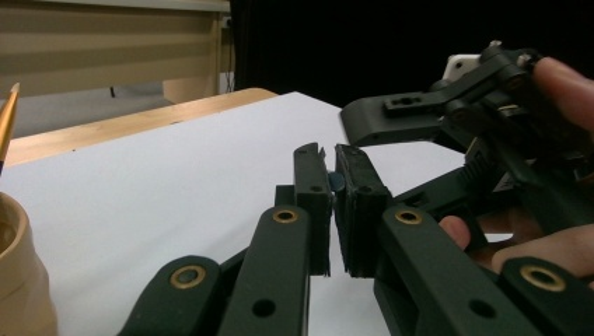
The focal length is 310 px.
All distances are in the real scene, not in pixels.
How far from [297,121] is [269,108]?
2.29 inches

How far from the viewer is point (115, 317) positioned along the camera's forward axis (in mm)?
181

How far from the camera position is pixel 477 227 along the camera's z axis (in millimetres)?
170

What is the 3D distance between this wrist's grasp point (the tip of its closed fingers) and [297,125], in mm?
359

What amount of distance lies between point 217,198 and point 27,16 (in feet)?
4.47

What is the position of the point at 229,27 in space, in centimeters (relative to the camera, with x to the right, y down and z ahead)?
(-38.7, -80.4, 172.7)

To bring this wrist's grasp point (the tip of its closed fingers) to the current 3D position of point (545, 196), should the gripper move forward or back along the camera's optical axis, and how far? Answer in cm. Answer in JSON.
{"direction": "forward", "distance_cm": 3.4}

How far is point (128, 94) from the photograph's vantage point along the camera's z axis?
7.197 ft

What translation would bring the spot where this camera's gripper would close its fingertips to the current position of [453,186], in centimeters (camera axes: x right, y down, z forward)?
(8.5, 0.9, 7.2)

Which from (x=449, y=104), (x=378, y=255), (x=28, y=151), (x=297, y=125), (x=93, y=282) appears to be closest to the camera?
(x=378, y=255)

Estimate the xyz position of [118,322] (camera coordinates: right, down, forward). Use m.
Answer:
(-0.106, 0.092, 0.179)

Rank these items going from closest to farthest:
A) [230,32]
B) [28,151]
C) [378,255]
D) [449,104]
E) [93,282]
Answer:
[378,255] → [449,104] → [93,282] → [28,151] → [230,32]

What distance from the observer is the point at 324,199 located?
0.08 metres

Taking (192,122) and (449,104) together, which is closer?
(449,104)

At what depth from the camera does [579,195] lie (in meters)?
0.15

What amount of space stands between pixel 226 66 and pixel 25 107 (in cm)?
122.7

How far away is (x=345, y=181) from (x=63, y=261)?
0.22 metres

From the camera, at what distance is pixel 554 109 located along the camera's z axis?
13.8cm

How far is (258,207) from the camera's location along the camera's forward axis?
0.942 ft

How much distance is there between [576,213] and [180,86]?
2.27 meters

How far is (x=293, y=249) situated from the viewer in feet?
0.21

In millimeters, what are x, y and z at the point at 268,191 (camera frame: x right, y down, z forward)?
(-29, 24, 313)

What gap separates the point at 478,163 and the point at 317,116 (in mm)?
347

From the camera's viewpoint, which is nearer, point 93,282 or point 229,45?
point 93,282

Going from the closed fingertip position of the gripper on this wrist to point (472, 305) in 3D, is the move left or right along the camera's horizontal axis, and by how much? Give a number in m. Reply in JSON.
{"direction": "right", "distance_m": 0.020}

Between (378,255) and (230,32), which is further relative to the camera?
(230,32)

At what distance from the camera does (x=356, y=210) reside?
83 mm
